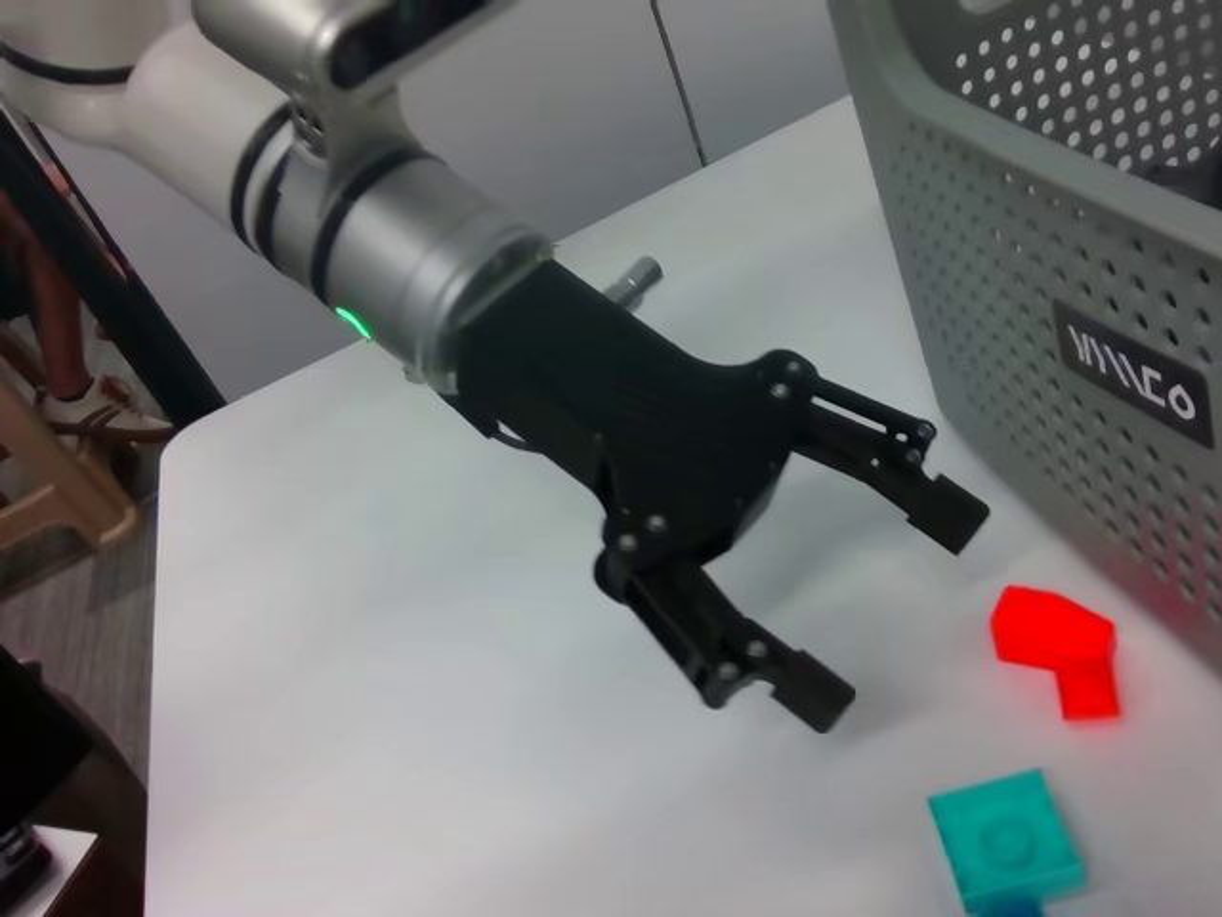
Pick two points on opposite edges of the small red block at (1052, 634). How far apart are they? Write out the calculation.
Real span ≈ 2.2 cm
Endpoints: (1046, 667), (1060, 596)
Span in pixels = √((1060 - 1046)² + (667 - 596)²) = 72 px
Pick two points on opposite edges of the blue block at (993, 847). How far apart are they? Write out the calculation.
Real span ≈ 3.0 cm
Endpoints: (952, 861), (1062, 824)
Span in pixels = √((1062 - 952)² + (861 - 824)²) = 116 px
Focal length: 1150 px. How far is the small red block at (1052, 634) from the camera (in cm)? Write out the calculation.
Distance = focal length × real span / span in pixels = 1150 × 2.2 / 72 = 35.1 cm
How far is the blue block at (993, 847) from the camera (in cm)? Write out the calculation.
Distance = focal length × real span / span in pixels = 1150 × 3.0 / 116 = 29.7 cm
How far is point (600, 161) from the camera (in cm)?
81.0
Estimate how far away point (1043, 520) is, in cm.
40.0
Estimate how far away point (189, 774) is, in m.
0.46
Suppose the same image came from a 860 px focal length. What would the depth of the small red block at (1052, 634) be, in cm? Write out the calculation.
Distance = focal length × real span / span in pixels = 860 × 2.2 / 72 = 26.3 cm
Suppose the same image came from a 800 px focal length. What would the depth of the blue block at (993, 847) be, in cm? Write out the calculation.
Distance = focal length × real span / span in pixels = 800 × 3.0 / 116 = 20.7 cm
